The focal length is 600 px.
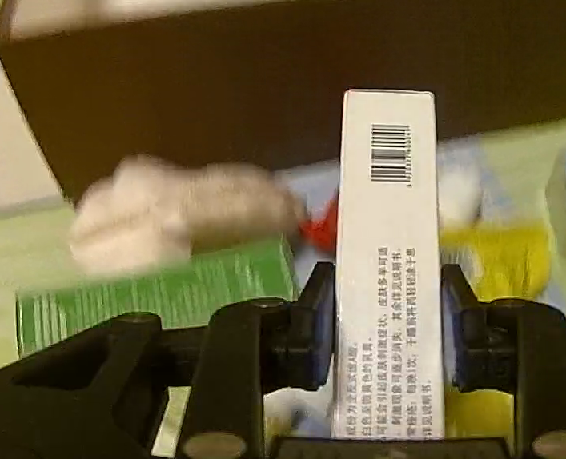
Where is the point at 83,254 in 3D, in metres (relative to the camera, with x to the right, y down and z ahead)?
(-0.088, 0.013, 0.253)

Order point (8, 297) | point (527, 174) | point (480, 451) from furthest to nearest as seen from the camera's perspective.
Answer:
point (527, 174) > point (8, 297) > point (480, 451)

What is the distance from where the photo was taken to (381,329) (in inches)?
5.11

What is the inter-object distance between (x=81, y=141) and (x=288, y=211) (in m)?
0.103

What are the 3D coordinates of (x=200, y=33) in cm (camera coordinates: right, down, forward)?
(-3.5, -7.7, 22.9)

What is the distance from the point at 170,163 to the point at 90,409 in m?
0.231

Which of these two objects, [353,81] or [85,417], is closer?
[85,417]

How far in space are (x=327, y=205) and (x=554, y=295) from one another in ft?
0.409

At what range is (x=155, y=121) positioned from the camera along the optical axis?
268mm

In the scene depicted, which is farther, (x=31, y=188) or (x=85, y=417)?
(x=31, y=188)

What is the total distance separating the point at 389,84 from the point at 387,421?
0.192 metres

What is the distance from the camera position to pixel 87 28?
216mm

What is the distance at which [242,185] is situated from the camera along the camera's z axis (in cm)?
24.4

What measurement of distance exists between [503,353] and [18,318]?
18.8 centimetres

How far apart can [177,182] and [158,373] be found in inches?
6.28

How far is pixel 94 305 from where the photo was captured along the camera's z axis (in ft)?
0.731

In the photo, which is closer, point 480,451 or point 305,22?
point 480,451

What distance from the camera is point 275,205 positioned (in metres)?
0.258

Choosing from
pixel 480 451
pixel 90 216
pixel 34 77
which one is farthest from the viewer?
pixel 90 216

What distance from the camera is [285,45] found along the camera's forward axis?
0.796 ft

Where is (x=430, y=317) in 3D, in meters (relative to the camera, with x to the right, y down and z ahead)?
(0.032, 0.020, 0.129)

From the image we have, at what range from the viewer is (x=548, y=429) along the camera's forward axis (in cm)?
6.4

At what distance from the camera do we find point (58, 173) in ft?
0.941
